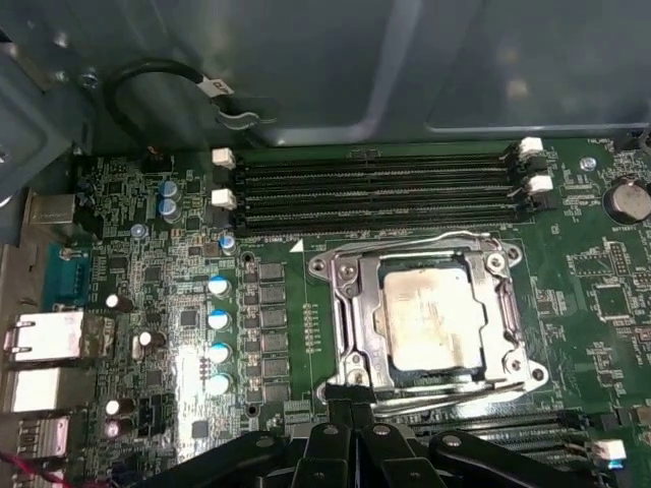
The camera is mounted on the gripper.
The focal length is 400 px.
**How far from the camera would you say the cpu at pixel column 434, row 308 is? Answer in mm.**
178 millimetres.

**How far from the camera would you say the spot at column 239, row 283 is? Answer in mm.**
185 millimetres.

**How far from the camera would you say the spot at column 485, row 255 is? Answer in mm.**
190 millimetres.

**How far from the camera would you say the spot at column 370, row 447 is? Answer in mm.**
104 millimetres.

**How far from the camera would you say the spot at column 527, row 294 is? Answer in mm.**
191 millimetres.

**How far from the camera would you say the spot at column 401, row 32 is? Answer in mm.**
144 millimetres.

